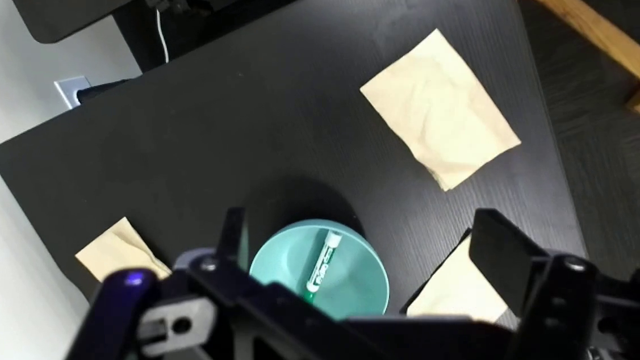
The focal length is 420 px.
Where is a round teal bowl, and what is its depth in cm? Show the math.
Position in the image: (353, 293)
Edge pixels: (270, 238), (388, 296)
Size in the image = √((388 − 270)² + (296 − 238)²) = 131 px
True size ≈ 16.5 cm
Distance from the camera = focal length × true size / size in the image = 420 × 16.5 / 131 = 52.9 cm
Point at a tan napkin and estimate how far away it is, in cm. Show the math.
Position in the image: (426, 95)
Edge pixels: (399, 59), (481, 165)
Size in the image = √((481 − 399)² + (165 − 59)²) = 134 px
True size ≈ 16.7 cm
Distance from the camera = focal length × true size / size in the image = 420 × 16.7 / 134 = 52.3 cm
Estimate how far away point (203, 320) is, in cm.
11.5
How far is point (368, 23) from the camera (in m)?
0.480
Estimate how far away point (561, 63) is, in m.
1.391
